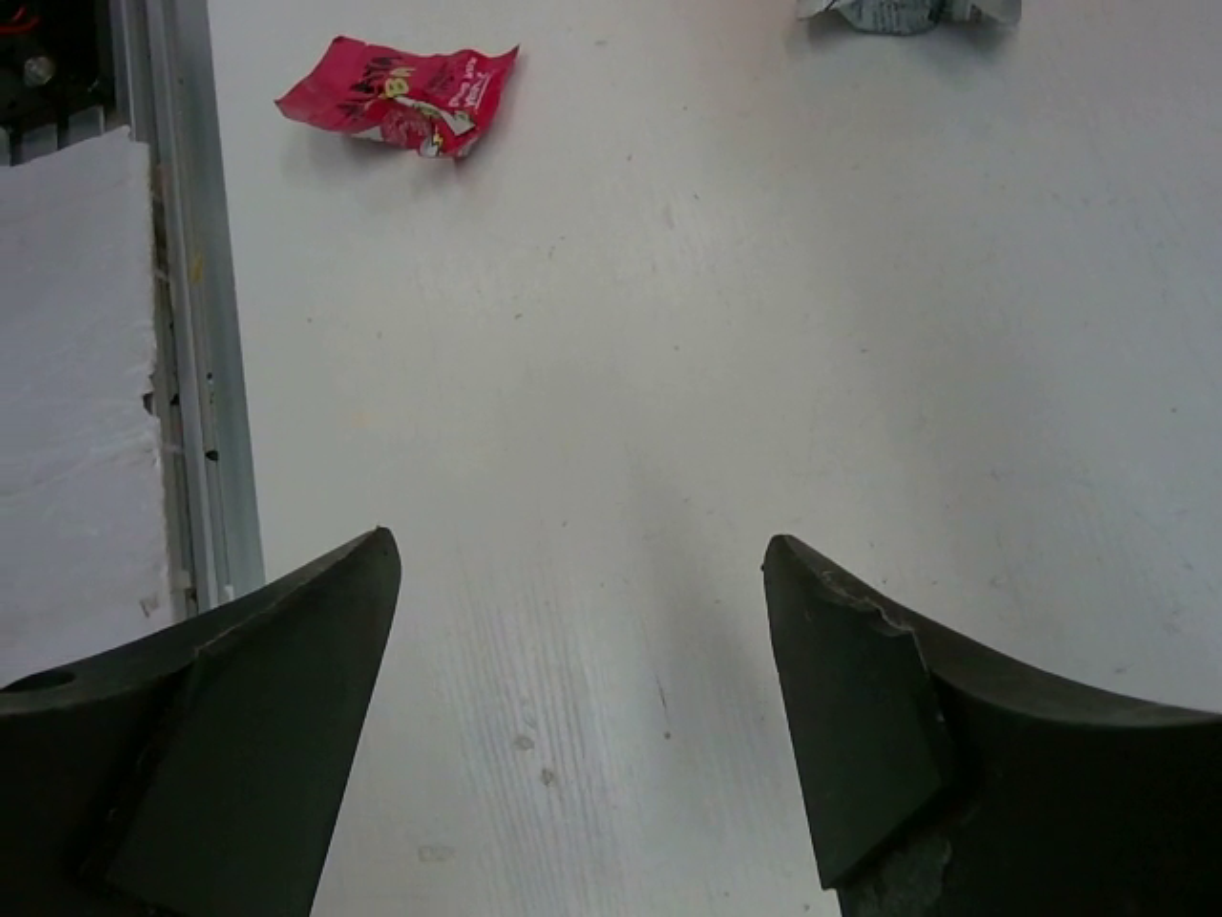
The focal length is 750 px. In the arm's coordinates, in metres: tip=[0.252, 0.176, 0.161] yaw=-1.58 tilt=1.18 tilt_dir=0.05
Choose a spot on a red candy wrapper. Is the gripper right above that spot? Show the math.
Red candy wrapper: at (430, 106)
Where the gripper would land: (651, 618)
Gap right in the image ~ -0.095 m
Gap up in the image ~ 0.226 m
Image right, in the arm's axes = (cos(yaw), sin(yaw)) = (cos(-1.58), sin(-1.58)) = (-0.009, -1.000)
Image up, in the arm's axes = (-sin(yaw), cos(yaw)) = (1.000, -0.009)
Move = gap right * image right + gap up * image up = -0.095 * (-0.009, -1.000) + 0.226 * (1.000, -0.009) = (0.227, 0.093) m
New position = tip + move = (0.252, 0.176) + (0.227, 0.093) = (0.479, 0.269) m
Distance to move = sqrt(0.227**2 + 0.093**2) = 0.245 m
Lined up (within 0.02 m)? 0.245 >= 0.02, so no
